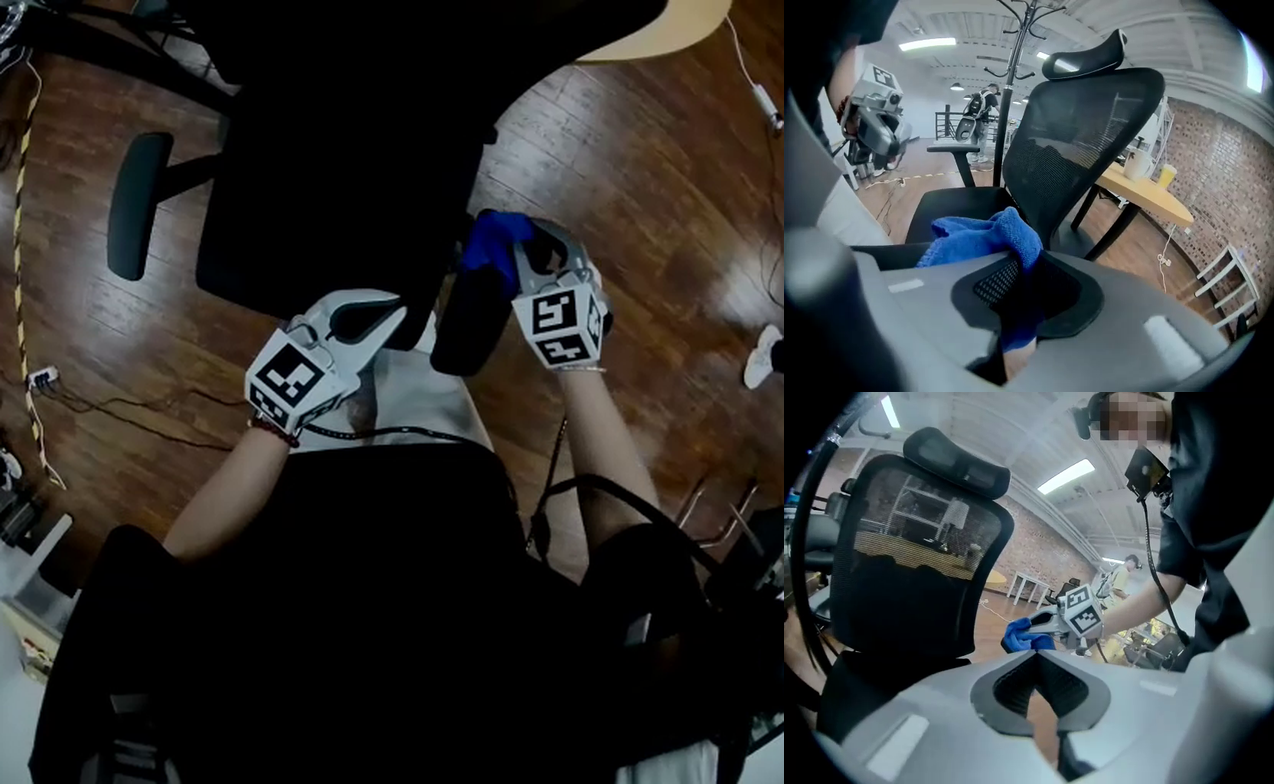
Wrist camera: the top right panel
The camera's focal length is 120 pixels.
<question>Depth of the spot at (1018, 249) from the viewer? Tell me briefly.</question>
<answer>The camera is 9.2 centimeters from the spot at (1018, 249).</answer>
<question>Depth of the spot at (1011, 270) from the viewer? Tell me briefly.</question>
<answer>The camera is 8.1 centimeters from the spot at (1011, 270).</answer>
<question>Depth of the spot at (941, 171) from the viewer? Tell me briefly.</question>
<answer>The camera is 165.1 centimeters from the spot at (941, 171).</answer>
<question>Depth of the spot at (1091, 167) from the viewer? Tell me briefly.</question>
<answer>The camera is 21.7 centimeters from the spot at (1091, 167).</answer>
